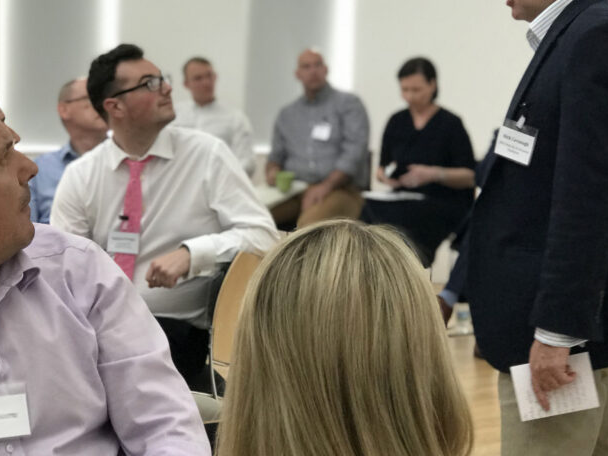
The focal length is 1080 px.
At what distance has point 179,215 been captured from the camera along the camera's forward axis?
11.6 ft

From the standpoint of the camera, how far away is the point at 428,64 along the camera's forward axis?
21.9 feet

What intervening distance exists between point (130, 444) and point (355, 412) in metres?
0.69

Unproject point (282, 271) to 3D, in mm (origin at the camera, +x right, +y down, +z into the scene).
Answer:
(-24, 48, 1200)

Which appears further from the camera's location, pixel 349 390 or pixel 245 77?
pixel 245 77

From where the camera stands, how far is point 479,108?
778 cm

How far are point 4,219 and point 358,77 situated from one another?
752 cm

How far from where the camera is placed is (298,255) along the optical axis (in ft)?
3.94

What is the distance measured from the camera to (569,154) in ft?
7.07

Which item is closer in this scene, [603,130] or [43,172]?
[603,130]

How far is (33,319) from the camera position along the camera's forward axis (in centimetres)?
171

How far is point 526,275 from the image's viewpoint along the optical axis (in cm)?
230

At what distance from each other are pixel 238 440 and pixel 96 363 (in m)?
0.59

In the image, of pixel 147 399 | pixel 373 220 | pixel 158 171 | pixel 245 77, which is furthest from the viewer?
pixel 245 77

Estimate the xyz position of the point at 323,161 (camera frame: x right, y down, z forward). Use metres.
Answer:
(0.14, -0.48, 7.82)

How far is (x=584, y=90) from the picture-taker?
2161mm

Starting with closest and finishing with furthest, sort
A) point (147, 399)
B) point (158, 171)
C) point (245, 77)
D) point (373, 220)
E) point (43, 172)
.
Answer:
point (147, 399) < point (158, 171) < point (43, 172) < point (373, 220) < point (245, 77)

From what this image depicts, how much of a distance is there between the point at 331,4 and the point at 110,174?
5702 millimetres

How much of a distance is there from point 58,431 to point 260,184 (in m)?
6.88

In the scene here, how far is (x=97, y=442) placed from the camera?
1.75 metres

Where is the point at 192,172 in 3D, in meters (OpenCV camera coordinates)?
(-0.36, -0.18, 3.56)

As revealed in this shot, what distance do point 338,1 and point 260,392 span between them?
316 inches

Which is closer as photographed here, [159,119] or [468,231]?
[468,231]
